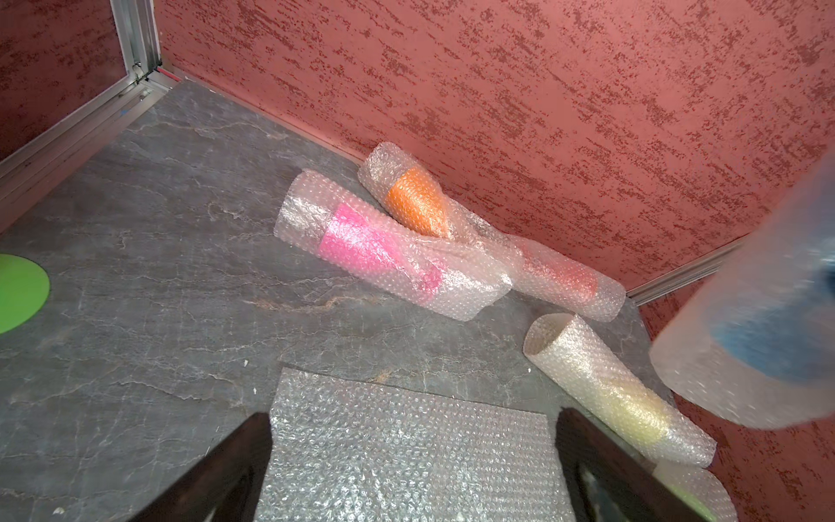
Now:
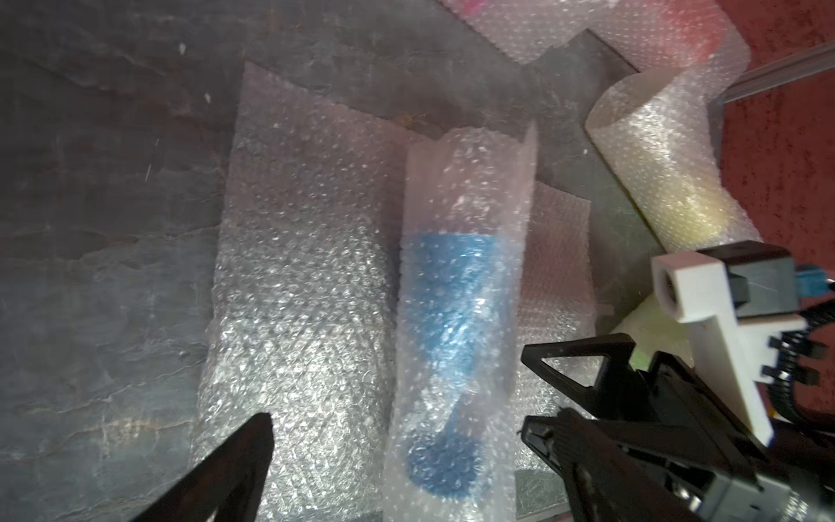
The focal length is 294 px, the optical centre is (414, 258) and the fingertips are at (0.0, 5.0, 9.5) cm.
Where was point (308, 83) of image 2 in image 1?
[319, 366]
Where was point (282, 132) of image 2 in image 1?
[299, 408]
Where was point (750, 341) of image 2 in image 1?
out of view
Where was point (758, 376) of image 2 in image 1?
out of view
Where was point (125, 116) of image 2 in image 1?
[203, 414]
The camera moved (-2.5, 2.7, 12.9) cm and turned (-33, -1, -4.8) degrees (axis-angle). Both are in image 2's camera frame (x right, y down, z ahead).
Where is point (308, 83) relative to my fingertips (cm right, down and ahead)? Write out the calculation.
In image 1: (319, 366)
Lens distortion: small, but non-square pixels can throw off triangulation
Depth by eye ≈ 22.0 cm
Right of the camera ≈ -7.9 cm
Down from the camera ≈ -12.3 cm
From the fingertips = (right, down, depth) - fingertips = (-7.9, -12.3, 22.0) - (0.0, 5.0, 9.5) = (-7.9, -17.3, 12.5) cm
Between the fingers? no
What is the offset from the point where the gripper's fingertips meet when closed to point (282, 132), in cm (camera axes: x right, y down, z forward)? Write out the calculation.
In image 1: (299, 408)
Lens distortion: small, but non-square pixels can throw off triangulation
Depth by eye ≈ 21.1 cm
Right of the camera ≈ -9.5 cm
Down from the camera ≈ -8.5 cm
From the fingertips = (right, down, depth) - fingertips = (-9.5, -8.5, 21.1) - (0.0, 5.0, 9.5) = (-9.5, -13.5, 11.6) cm
Between the fingers? no
